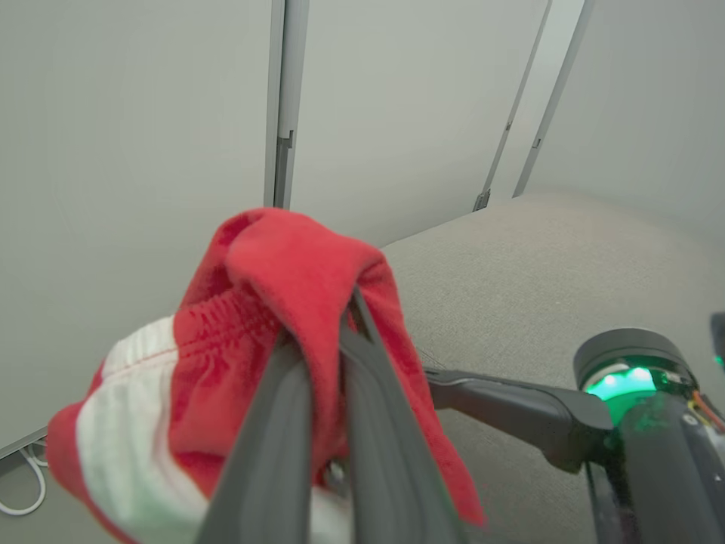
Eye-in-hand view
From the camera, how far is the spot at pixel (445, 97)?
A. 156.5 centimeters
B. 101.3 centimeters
B. 101.3 centimeters
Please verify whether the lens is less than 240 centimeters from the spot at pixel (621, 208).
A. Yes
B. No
A. Yes
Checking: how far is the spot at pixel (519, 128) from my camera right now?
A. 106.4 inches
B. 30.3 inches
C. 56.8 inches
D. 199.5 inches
C. 56.8 inches
